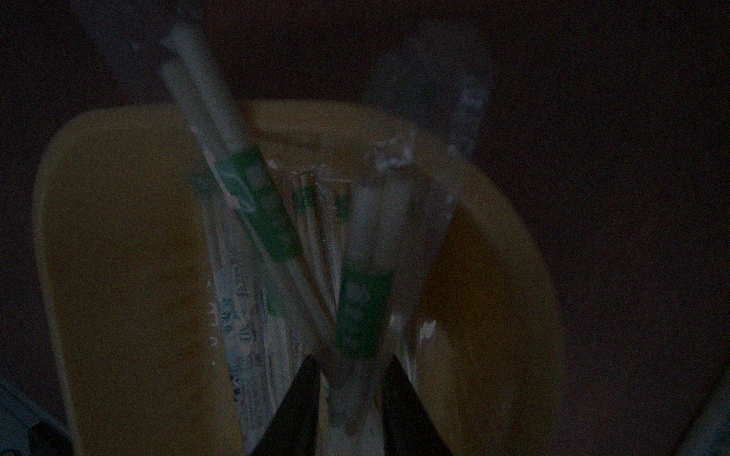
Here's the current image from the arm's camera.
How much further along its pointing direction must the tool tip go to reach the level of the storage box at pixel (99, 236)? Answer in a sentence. The storage box at pixel (99, 236) lies ahead of the gripper tips, along the gripper axis, by 2.6 cm.
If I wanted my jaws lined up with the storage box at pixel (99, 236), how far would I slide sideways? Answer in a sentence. For the fingers to line up with the storage box at pixel (99, 236), the hand should shift 10.3 cm to the left.
